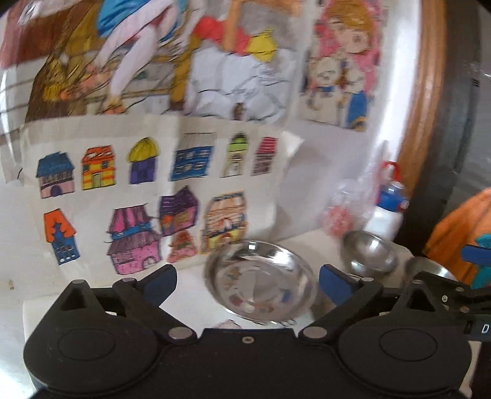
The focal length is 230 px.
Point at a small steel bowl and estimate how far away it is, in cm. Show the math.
Location: (260, 280)
Edge pixels: (205, 264), (315, 298)
Size in pixels = sqrt((315 - 205)^2 + (298 - 264)^2) = 115 px
Real size ≈ 16.4 cm
Distance from the camera = focal length * real size / size in pixels = 230 * 16.4 / 115 = 32.8 cm
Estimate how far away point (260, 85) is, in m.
0.276
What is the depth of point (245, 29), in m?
0.219
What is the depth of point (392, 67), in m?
0.425
